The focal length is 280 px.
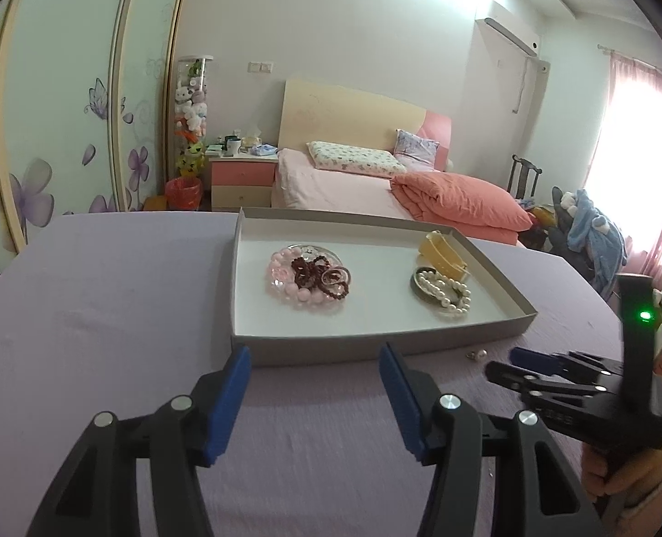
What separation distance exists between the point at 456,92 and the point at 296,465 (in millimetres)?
2825

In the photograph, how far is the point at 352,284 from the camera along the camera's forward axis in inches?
11.56

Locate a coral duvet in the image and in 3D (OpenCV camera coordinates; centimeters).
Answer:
[454,201], at (56.7, -30.7, 117.3)

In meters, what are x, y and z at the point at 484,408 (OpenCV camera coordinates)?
(0.132, 0.115, 0.189)

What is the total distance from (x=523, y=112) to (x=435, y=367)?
135.43 inches

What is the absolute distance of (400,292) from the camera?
0.981ft

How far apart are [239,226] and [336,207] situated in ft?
3.240

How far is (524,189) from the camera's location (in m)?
2.213

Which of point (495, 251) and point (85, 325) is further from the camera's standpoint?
point (495, 251)

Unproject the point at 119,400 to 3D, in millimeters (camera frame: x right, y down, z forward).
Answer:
(-144, 89, 135)

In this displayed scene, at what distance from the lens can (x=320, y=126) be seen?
193.6cm

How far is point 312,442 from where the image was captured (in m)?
0.151

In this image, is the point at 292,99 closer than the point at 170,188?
No

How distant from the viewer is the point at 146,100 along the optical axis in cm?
120.5

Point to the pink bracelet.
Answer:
[306,279]

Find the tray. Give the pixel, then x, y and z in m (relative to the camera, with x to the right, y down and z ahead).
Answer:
[363, 347], at (0.024, 0.058, 0.199)

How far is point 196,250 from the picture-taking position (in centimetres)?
29.5

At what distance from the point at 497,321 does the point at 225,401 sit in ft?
0.816

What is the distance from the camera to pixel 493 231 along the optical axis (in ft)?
4.197

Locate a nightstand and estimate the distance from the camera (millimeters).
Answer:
(244,179), 1774 millimeters

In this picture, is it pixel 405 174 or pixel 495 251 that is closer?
pixel 495 251
